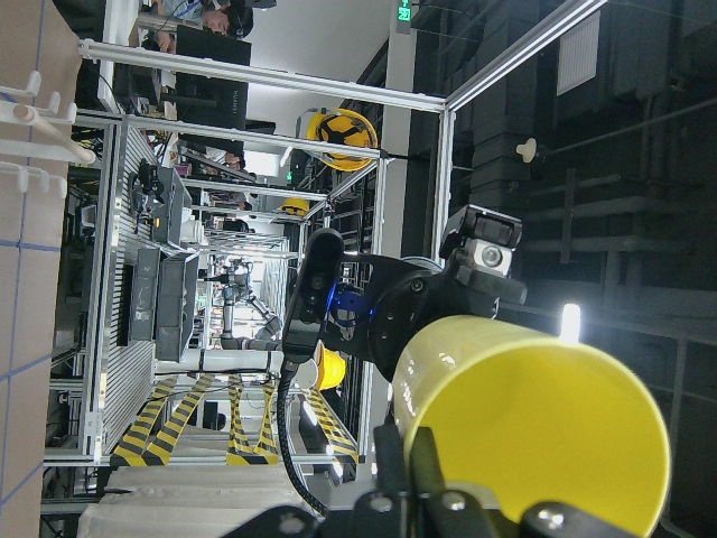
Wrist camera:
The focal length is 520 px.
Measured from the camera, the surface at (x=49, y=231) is one hundred eleven centimetres away.
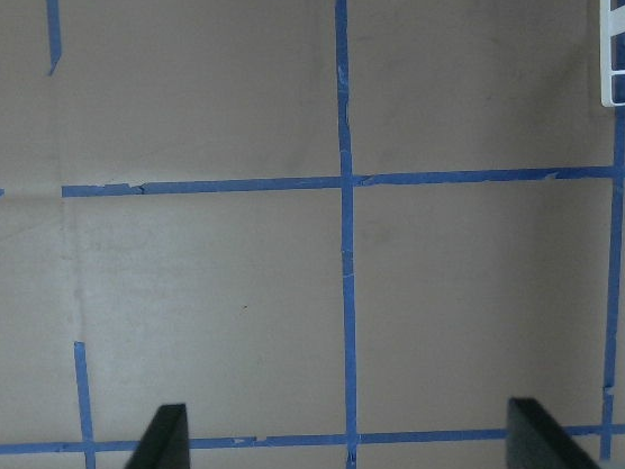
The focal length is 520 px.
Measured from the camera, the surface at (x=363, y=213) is forty-six centimetres away.
